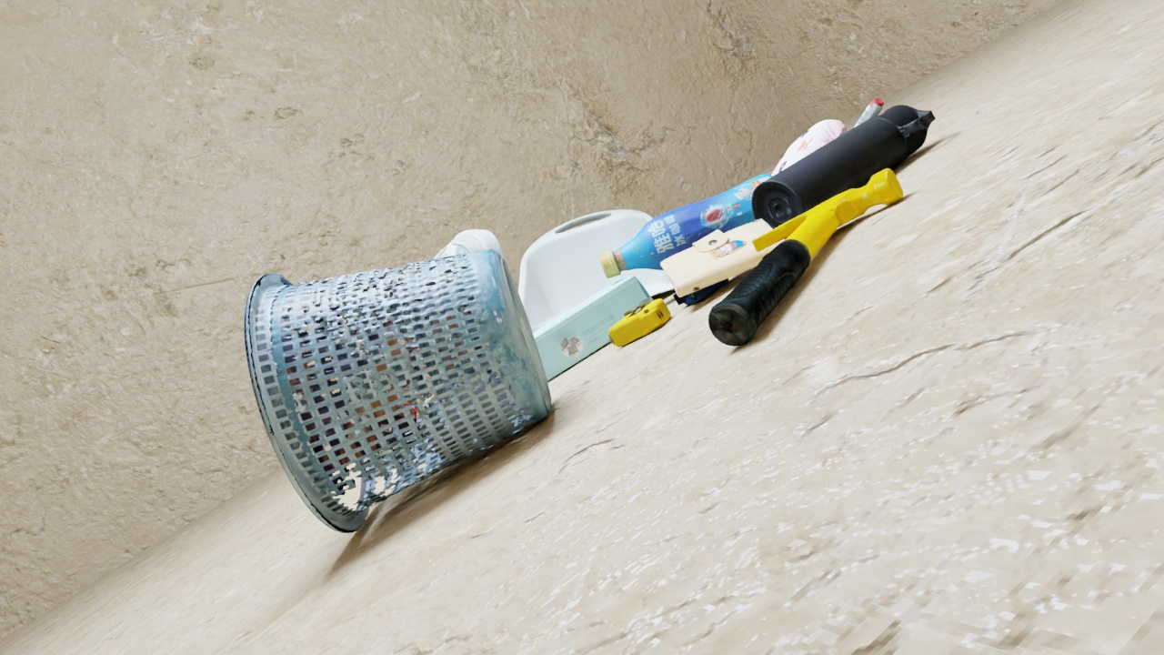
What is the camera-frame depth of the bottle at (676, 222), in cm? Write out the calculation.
Opposite edges: (601, 266), (769, 177)
Real span parallel to the image plane ≈ 21.9 cm
Apparent span = √((769 − 601)² + (266 − 177)²) = 190 px
Focal length ≈ 830 px
Distance from the camera = focal length × real span ÷ apparent span = 830 × 21.9 ÷ 190 = 95.7 cm
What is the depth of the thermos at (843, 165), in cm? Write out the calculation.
Opposite edges: (753, 214), (933, 113)
Real span parallel to the image plane ≈ 22.3 cm
Apparent span = √((933 − 753)² + (214 − 113)²) = 206 px
Distance from the camera = focal length × real span ÷ apparent span = 830 × 22.3 ÷ 206 = 89.8 cm
